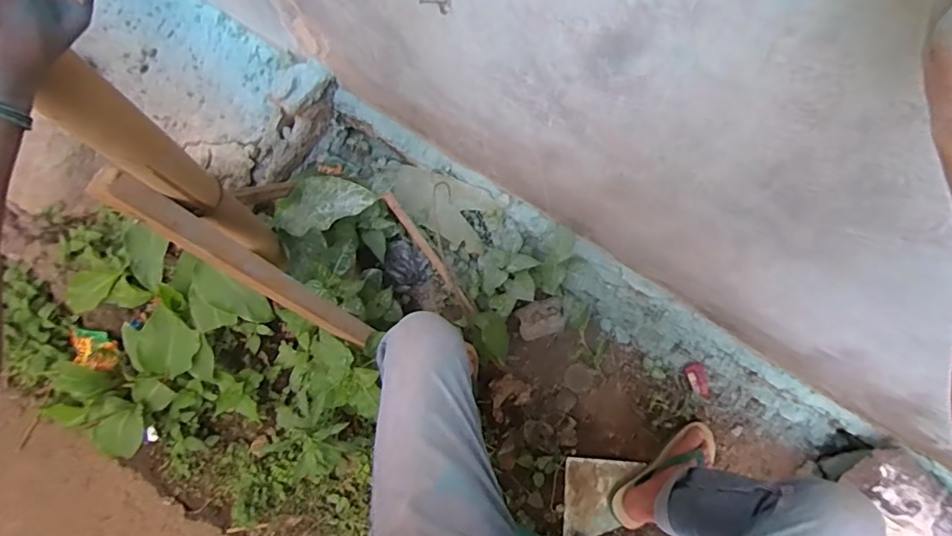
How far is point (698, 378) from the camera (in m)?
1.119
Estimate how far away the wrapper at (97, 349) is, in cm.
110.7
